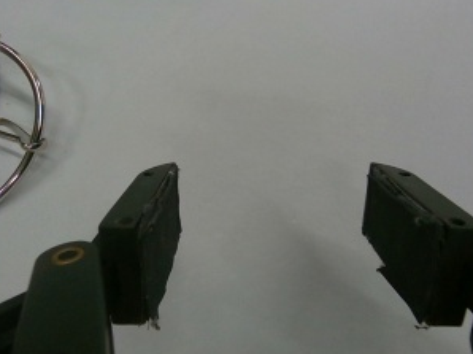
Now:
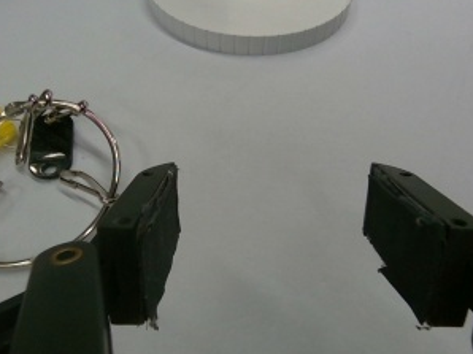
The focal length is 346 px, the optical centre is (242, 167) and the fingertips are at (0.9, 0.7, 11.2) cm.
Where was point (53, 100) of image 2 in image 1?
out of view
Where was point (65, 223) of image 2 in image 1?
out of view
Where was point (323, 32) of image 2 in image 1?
out of view
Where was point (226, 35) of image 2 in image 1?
out of view
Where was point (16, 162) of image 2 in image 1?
out of view
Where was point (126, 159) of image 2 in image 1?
[57, 101]
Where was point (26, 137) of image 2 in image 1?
out of view
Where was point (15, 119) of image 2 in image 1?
out of view
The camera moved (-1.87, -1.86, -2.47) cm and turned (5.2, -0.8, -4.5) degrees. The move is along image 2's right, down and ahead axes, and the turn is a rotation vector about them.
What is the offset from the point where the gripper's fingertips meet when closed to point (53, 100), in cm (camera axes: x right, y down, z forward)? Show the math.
Same point in image 1: out of view, so can't triangulate
Estimated depth ≈ 18.1 cm
Right of the camera = (x - centre x) * depth / focal length = (53 - 242) * 18.1 / 346 = -9.9 cm
Down from the camera = (y - centre y) * depth / focal length = (100 - 167) * 18.1 / 346 = -3.5 cm
Offset = (right, down, depth) - fingertips = (-9.9, -3.5, 18.1) - (0.9, 0.7, 11.2) = (-10.8, -4.2, 6.9) cm
Is that point where the fingertips would close? no
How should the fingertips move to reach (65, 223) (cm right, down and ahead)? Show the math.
Same point in image 1: out of view, so can't triangulate
Estimated depth ≈ 17.0 cm
Right of the camera = (x - centre x) * depth / focal length = (65 - 242) * 17.0 / 346 = -8.7 cm
Down from the camera = (y - centre y) * depth / focal length = (223 - 167) * 17.0 / 346 = 2.8 cm
Offset = (right, down, depth) - fingertips = (-8.7, 2.8, 17.0) - (0.9, 0.7, 11.2) = (-9.6, 2.1, 5.8) cm
Is that point where the fingertips would close? no
